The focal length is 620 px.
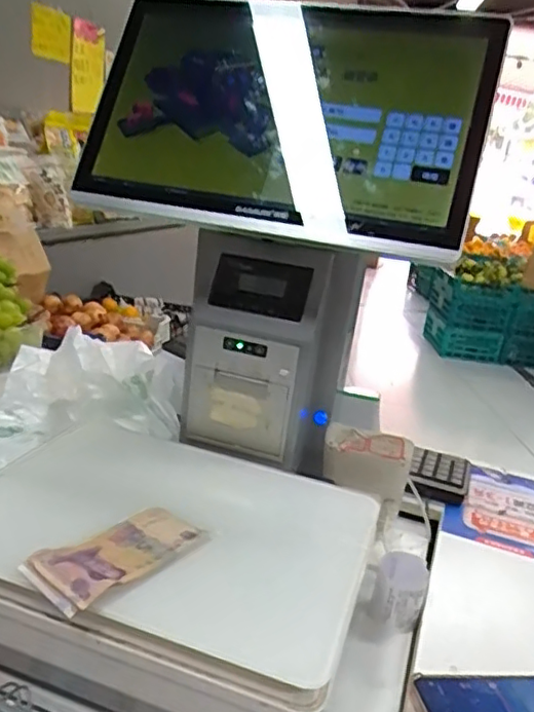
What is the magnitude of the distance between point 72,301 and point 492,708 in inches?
84.41

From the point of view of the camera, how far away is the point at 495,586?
25.81 inches

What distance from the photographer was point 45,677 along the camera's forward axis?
460 millimetres

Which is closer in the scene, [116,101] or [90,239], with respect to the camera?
[116,101]

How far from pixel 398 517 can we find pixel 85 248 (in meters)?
2.367

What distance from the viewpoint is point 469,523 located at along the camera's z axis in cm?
73.3

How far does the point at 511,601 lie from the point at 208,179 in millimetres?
547

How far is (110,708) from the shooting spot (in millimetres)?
447

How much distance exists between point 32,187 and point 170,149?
2.251 m

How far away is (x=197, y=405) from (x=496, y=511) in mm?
397

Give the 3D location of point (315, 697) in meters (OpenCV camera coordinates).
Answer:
(0.031, 0.218, 0.392)

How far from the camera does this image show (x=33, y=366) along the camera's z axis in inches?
37.25

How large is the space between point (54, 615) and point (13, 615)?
3.7 cm

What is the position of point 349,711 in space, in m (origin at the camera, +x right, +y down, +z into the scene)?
(0.067, 0.289, 0.499)

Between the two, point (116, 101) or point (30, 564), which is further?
point (116, 101)

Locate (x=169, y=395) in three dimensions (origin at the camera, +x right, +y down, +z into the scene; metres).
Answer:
(-0.138, 0.055, 0.881)

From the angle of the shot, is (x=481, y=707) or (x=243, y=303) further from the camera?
(x=243, y=303)

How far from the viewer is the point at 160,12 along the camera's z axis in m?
0.660

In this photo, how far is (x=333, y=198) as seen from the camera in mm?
2174

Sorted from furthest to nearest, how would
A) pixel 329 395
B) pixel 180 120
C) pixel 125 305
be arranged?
pixel 125 305 > pixel 329 395 > pixel 180 120

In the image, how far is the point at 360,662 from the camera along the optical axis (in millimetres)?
539

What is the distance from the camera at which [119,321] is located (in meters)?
2.298

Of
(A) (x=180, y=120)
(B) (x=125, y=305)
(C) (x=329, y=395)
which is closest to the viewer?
(A) (x=180, y=120)
